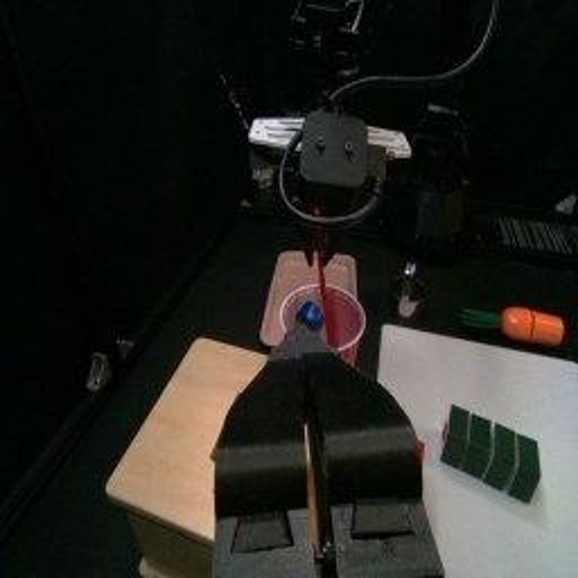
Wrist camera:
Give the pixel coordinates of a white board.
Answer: [452, 384]
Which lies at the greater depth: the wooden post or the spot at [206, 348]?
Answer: no wooden post visible
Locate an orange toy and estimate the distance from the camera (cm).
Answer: [524, 326], 54.5cm
